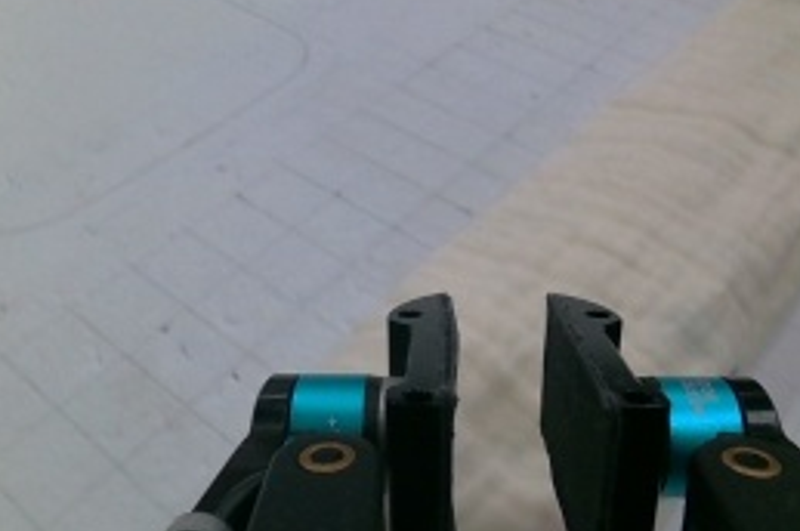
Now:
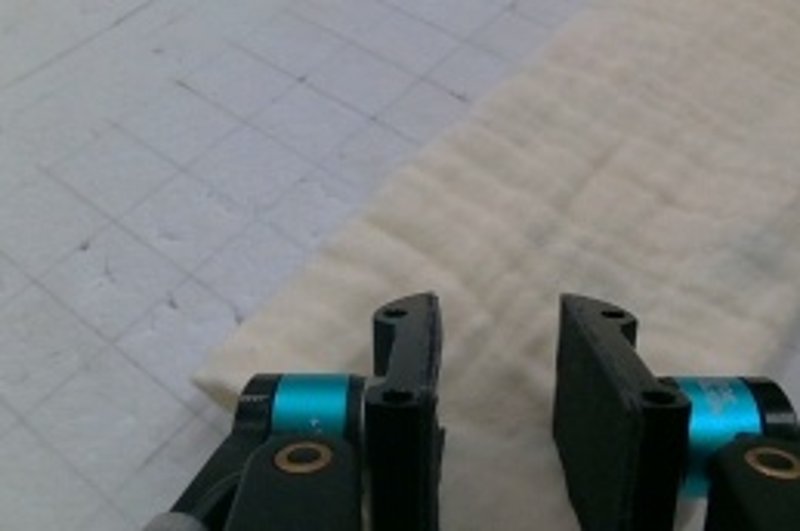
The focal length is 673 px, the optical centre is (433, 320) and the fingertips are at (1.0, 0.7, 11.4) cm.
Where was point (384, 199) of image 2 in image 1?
[404, 291]
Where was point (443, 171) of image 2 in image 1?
[452, 265]
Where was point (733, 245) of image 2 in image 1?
[677, 320]
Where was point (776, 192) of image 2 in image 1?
[710, 282]
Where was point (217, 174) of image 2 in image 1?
[270, 271]
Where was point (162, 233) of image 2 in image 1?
[226, 318]
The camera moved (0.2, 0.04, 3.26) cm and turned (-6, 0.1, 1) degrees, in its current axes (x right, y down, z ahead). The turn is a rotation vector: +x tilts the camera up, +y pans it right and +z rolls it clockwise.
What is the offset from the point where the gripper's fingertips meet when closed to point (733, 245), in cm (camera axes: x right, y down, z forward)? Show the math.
Same point in image 1: (677, 320)
Lens distortion: small
Corrected for the turn = (677, 320) rotated by (6, -0.1, -1) degrees = (676, 245)
Shift in x = 676 − 733 = -57 px
Pixels from centre = 676 − 433 = 243 px
Depth = (focal length × move right − pixels from centre × move ahead) ÷ shift = (673 × 0.2 − 243 × 3.26) ÷ (-57) = (134.6 − 792.18) ÷ (-57) = -657.58 ÷ (-57) = 11.5 cm
Right of the camera = (x − centre x) × depth ÷ focal length = (733 − 433) × 11.5 ÷ 673 = 5.1 cm
Down from the camera = (y − centre y) × depth ÷ focal length = (245 − 320) × 11.5 ÷ 673 = -1.3 cm
From the fingertips = (right, down, depth) − fingertips = (5.1, -1.3, 11.5) − (1.0, 0.7, 11.4) = (4.1, -2.0, 0.1) cm
If I closed now, would that point be between the fingertips? no
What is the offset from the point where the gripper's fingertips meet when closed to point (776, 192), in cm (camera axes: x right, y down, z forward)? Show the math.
Same point in image 1: (710, 282)
Lens distortion: small
Corrected for the turn = (710, 282) rotated by (6, -0.1, -1) degrees = (711, 206)
Shift in x = 711 − 776 = -65 px
Pixels from centre = 711 − 433 = 278 px
Depth = (focal length × move right − pixels from centre × move ahead) ÷ shift = (673 × 0.2 − 278 × 3.26) ÷ (-65) = (134.6 − 906.28) ÷ (-65) = -771.68 ÷ (-65) = 11.9 cm
Right of the camera = (x − centre x) × depth ÷ focal length = (776 − 433) × 11.9 ÷ 673 = 6.1 cm
Down from the camera = (y − centre y) × depth ÷ focal length = (192 − 320) × 11.9 ÷ 673 = -2.3 cm
From the fingertips = (right, down, depth) − fingertips = (6.1, -2.3, 11.9) − (1.0, 0.7, 11.4) = (5.1, -3.0, 0.5) cm
If I closed now, would that point be between the fingertips? no
